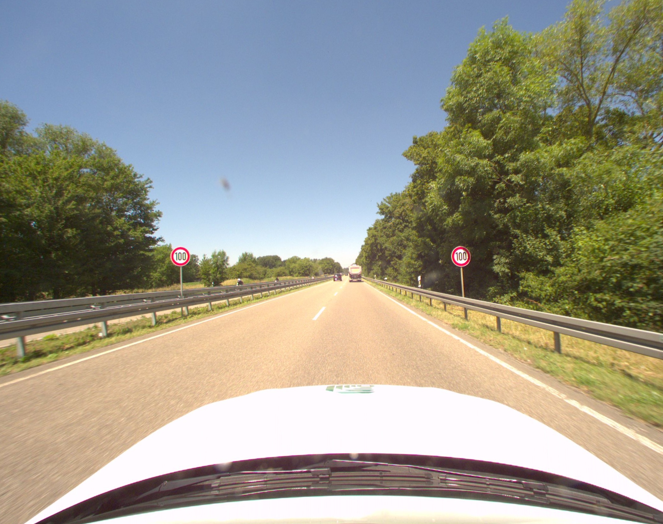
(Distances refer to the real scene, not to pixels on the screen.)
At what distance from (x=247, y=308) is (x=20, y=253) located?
20.3 meters

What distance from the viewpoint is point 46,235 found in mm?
24259

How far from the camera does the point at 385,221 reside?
47.3m

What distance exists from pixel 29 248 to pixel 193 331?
2728 cm

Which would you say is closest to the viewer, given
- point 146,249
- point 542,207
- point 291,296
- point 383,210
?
point 542,207

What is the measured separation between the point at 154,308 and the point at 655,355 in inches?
456

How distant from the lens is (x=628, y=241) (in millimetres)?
6206

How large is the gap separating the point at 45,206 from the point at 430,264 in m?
28.8

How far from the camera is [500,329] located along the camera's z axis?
7.09 meters

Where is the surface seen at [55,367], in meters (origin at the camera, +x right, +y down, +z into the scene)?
(-4.68, 1.78, 5.29)

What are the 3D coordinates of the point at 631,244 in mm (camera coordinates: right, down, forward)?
(5846, -338, 5521)

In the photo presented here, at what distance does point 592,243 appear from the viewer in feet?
23.7

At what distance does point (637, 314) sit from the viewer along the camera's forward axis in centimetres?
523

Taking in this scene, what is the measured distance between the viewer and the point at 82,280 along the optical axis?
26.1m

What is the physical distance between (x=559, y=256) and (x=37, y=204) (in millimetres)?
32369

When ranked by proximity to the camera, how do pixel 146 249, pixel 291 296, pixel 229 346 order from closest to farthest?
pixel 229 346 → pixel 291 296 → pixel 146 249

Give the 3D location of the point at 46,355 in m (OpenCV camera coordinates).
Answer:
(-5.73, 1.88, 6.29)

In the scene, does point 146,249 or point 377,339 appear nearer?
point 377,339

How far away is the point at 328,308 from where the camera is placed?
13078 millimetres

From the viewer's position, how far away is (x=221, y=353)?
5.89m

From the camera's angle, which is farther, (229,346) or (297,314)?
(297,314)

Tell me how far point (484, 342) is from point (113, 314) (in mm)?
9384

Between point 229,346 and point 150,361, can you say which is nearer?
point 150,361
